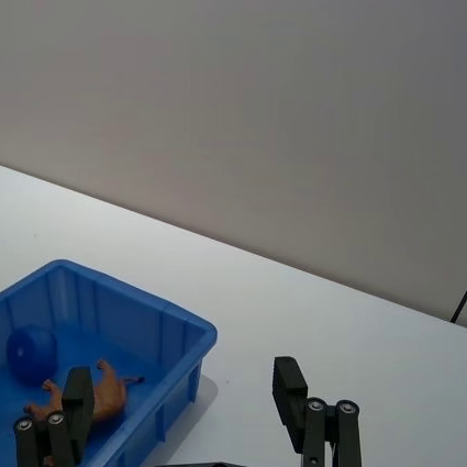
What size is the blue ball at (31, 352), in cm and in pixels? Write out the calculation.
Real size ≈ 5.1 cm
Endpoints: (31, 325), (31, 386)
Size in the image = 386 − 325 = 61 px
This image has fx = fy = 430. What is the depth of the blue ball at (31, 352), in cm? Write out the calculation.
Depth = focal length × real size / size in the image = 430 × 5.1 / 61 = 36.0 cm
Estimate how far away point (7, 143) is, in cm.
76.0
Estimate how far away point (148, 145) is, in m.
0.600
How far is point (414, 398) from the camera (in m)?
0.386
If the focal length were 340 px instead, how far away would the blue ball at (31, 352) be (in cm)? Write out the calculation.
Depth = focal length × real size / size in the image = 340 × 5.1 / 61 = 28.4 cm
